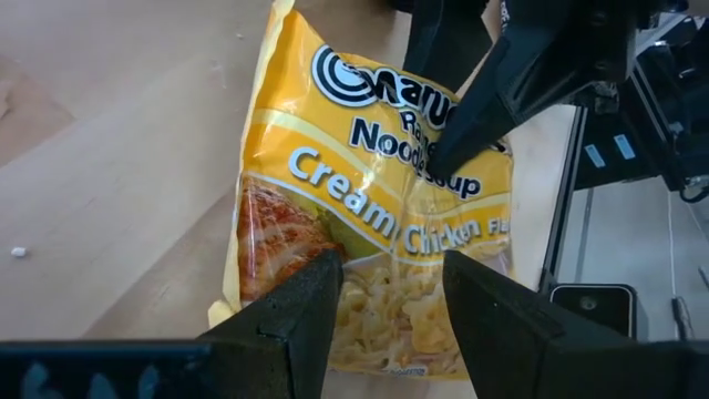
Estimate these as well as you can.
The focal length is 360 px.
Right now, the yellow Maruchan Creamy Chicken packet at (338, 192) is 0.029 metres from the gripper tips.
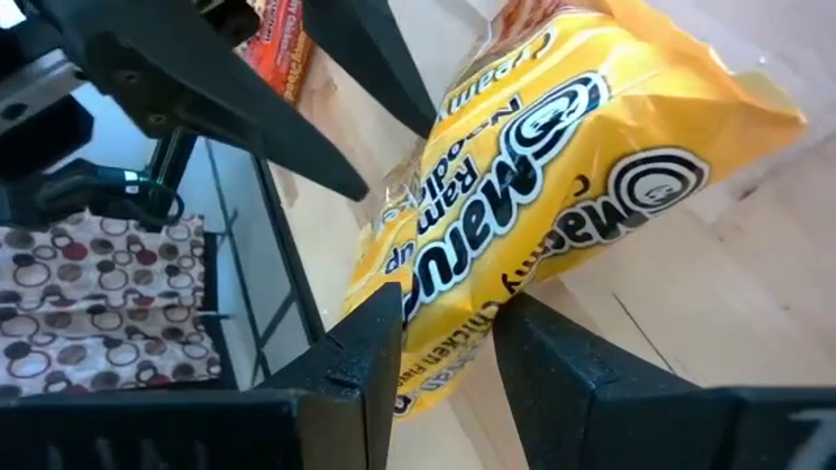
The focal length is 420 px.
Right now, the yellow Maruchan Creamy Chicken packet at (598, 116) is 0.057 metres from the gripper tips.
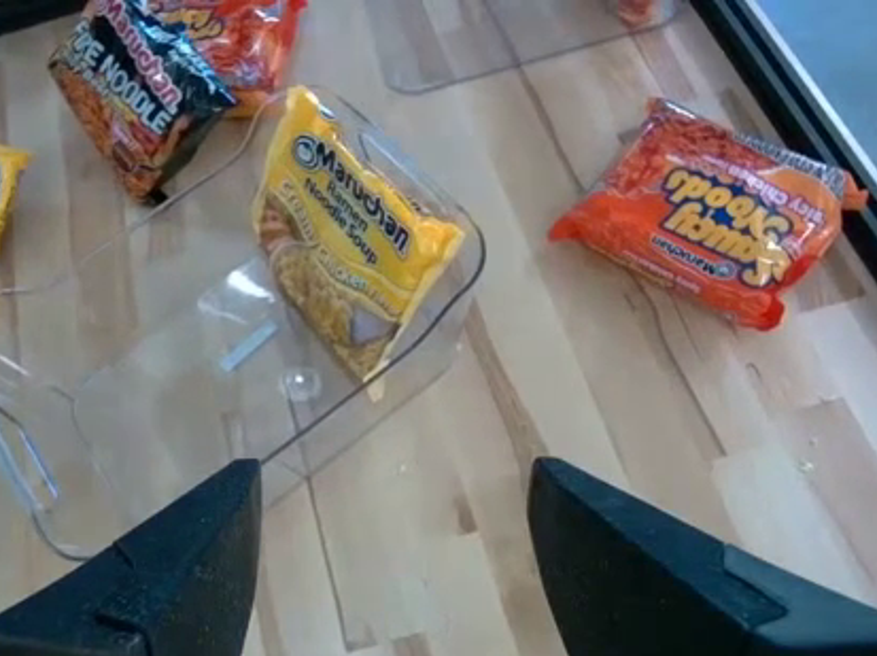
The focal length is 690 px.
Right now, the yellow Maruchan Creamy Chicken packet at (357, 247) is 0.282 metres from the gripper tips.
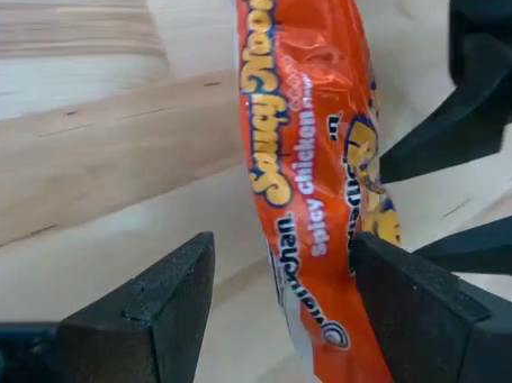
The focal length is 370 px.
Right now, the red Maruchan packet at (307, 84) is 0.048 metres from the gripper tips.
